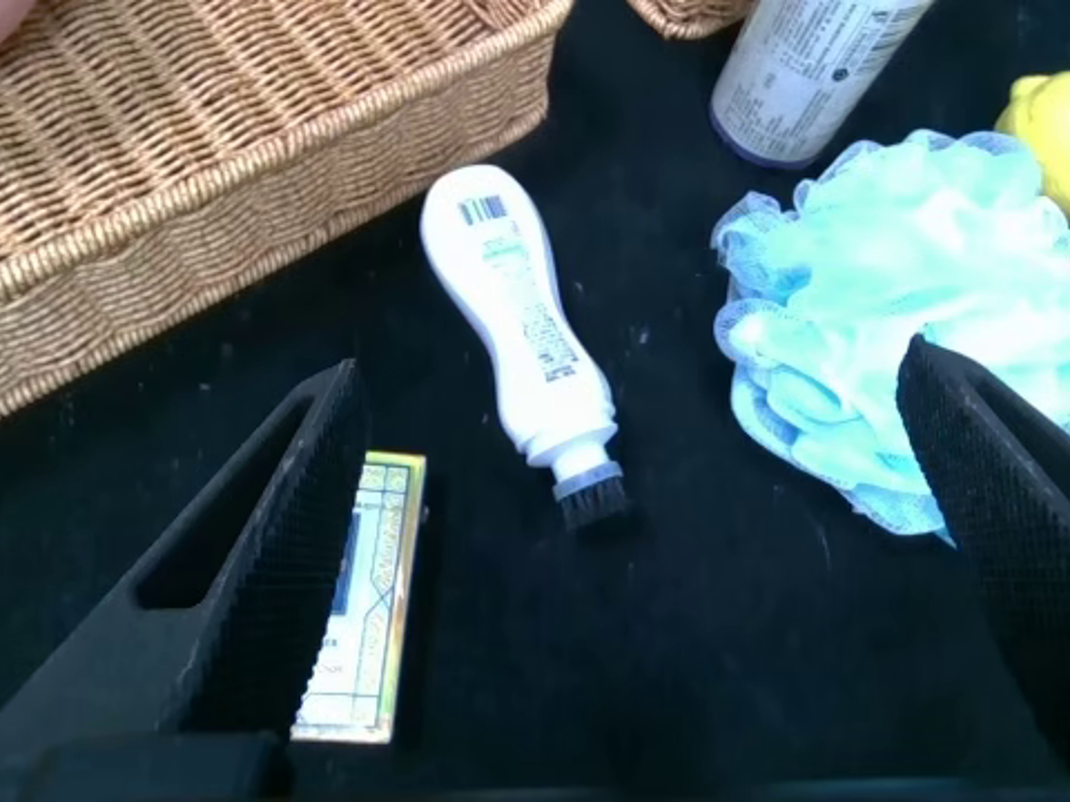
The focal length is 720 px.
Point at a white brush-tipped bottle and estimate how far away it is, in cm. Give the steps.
Location: (482, 226)
Edge pixels: (457, 172), (597, 517)
Size in pixels = sqrt((597 - 457)^2 + (517 - 172)^2) = 372 px
True size: about 14.6 cm
Distance = focal length * true size / size in pixels = 720 * 14.6 / 372 = 28.3 cm
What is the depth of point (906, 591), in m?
0.293
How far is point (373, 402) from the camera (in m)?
0.285
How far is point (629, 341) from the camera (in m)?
0.313
